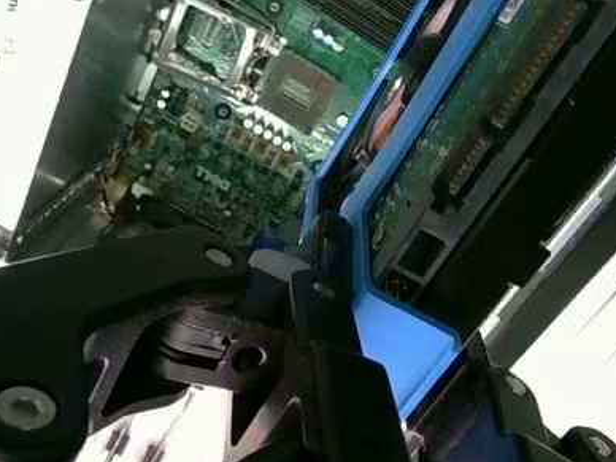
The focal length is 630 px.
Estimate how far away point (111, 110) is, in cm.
38.7
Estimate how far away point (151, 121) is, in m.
0.426
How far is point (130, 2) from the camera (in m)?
0.316
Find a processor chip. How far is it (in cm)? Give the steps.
Pixel: (300, 89)
Edges: (270, 75), (326, 109)
Size in pixels = √((326 − 270)² + (109 − 75)²) = 66 px
Physical size ≈ 4.2 cm
Distance = focal length × physical size ÷ size in pixels = 630 × 4.2 ÷ 66 = 40.1 cm
